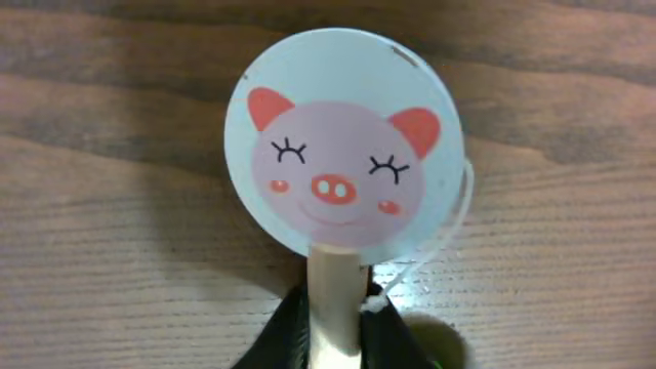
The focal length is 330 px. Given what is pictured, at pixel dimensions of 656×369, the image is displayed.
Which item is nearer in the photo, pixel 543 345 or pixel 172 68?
pixel 172 68

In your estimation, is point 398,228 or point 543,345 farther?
point 543,345

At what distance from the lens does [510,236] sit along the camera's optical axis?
0.319 feet

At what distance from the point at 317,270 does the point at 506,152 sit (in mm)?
58

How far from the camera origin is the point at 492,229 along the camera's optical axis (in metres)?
0.096

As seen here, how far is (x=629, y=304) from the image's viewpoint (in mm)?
110

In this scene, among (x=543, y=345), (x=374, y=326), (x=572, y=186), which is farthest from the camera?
(x=543, y=345)

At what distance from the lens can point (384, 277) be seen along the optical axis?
3.91 inches

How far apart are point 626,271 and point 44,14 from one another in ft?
0.561

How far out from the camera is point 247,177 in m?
0.073

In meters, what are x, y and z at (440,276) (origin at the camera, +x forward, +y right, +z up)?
(0.101, 0.033, -0.028)

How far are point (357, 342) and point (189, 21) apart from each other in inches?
3.39

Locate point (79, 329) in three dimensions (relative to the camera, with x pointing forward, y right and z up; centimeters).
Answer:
(9.9, -7.5, -4.3)

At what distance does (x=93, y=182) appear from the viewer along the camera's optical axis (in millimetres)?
83

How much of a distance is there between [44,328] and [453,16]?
0.141 metres

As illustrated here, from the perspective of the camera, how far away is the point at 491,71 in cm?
8.0

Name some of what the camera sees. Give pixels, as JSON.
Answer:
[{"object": "pig paddle", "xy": [343, 154]}]

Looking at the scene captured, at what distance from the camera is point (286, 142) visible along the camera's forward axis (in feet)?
0.221
